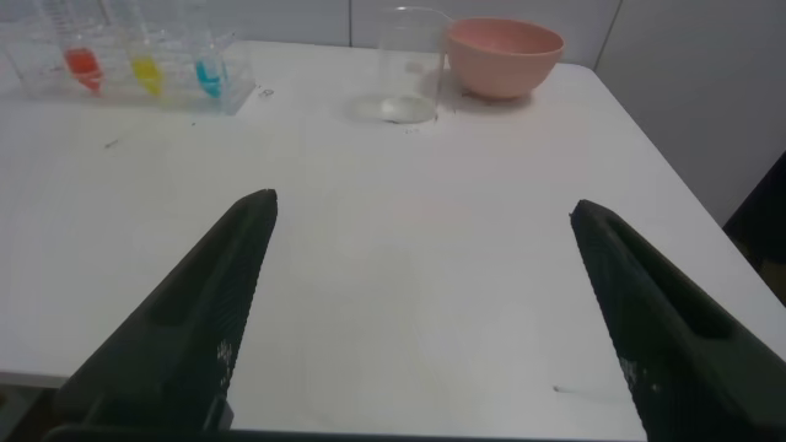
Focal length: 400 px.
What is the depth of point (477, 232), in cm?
32.8
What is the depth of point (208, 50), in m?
0.42
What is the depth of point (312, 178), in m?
0.37
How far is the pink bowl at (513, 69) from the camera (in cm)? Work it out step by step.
True size: about 12.5 cm
Opposite edges: (450, 58), (558, 58)
Size in the image = 558 - 450 = 108 px
Depth = focal length * true size / size in the image = 400 * 12.5 / 108 = 46.3 cm
